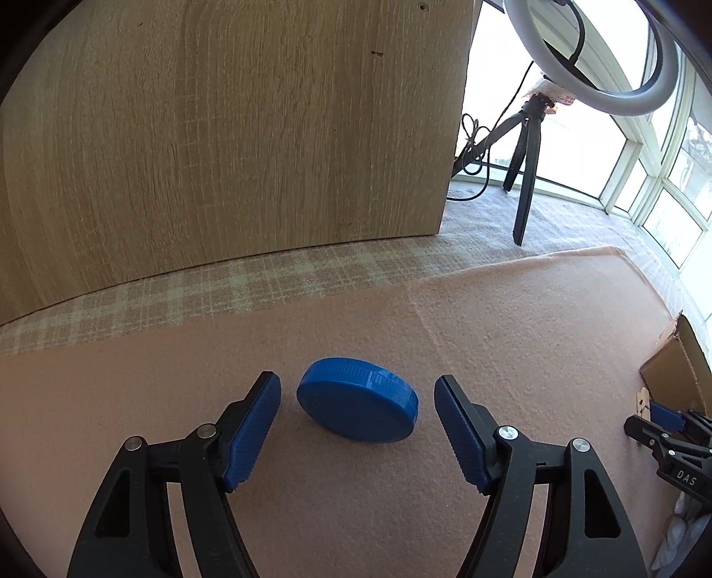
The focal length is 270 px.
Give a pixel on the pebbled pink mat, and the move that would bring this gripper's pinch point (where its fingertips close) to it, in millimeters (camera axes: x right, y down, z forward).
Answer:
(512, 320), offset (120, -21, 58)

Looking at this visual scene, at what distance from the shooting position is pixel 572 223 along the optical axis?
0.405m

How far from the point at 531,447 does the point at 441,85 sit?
0.230 m

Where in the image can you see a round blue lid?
[358,403]

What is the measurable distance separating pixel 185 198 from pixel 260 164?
0.179ft

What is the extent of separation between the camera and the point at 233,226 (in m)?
0.170

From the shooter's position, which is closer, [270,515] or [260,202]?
[270,515]

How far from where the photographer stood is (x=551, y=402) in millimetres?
144

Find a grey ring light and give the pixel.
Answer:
(596, 85)

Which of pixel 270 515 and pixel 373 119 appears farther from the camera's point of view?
pixel 373 119

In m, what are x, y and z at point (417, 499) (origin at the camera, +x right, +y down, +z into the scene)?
(0.028, 0.092, 0.102)

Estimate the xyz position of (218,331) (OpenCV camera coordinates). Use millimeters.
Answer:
(-82, 17, 146)

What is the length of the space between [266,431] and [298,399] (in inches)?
0.78

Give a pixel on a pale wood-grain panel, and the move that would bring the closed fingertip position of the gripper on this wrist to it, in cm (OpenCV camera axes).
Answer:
[223, 134], offset (-8.2, -13.8, -0.2)

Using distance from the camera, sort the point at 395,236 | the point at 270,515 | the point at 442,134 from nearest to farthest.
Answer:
1. the point at 270,515
2. the point at 442,134
3. the point at 395,236

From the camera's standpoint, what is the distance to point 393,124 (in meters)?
0.166

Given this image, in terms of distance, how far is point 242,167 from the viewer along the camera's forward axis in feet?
0.487

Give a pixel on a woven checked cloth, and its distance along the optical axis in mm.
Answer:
(178, 285), 164 mm

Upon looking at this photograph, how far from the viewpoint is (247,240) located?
0.181 metres

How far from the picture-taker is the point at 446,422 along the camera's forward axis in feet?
0.308

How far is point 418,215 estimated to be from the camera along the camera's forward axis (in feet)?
0.745

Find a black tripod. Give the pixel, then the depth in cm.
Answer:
(527, 151), 24.2 cm

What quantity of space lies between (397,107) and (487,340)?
177 mm
